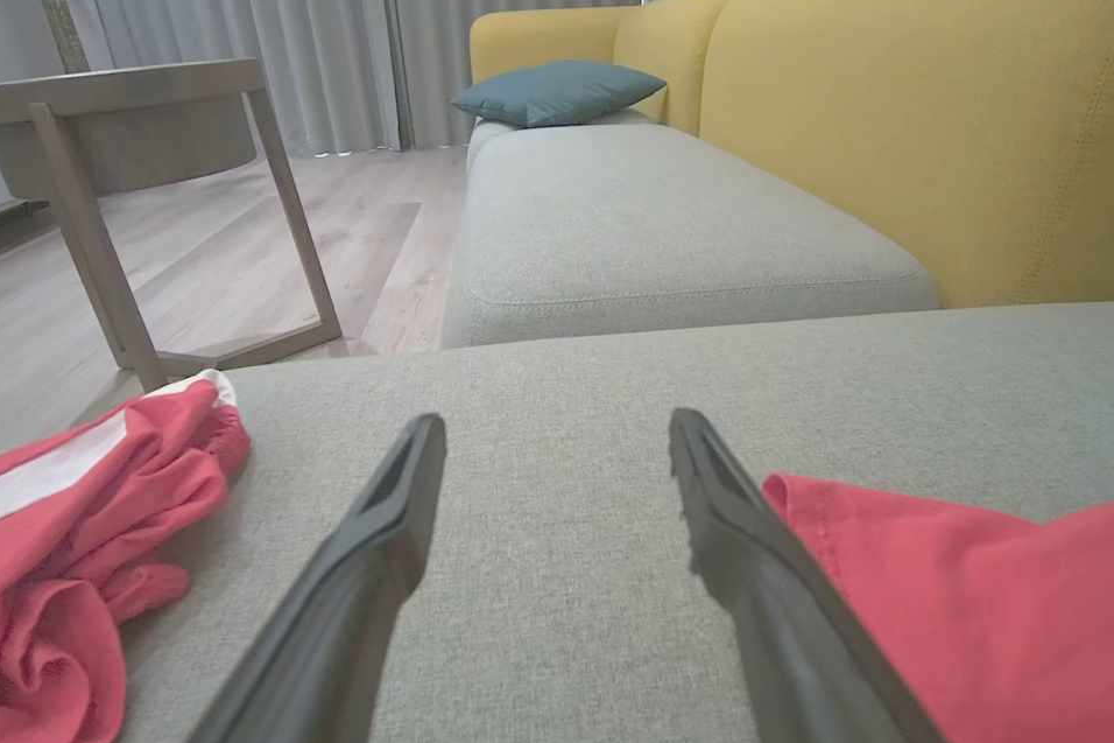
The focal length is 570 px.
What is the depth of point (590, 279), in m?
0.61
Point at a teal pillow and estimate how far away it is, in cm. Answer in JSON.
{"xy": [557, 93], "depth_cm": 155.3}
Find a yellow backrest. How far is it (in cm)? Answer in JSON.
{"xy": [1017, 90], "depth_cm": 55.5}
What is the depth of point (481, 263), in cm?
67.9
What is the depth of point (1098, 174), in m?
0.52
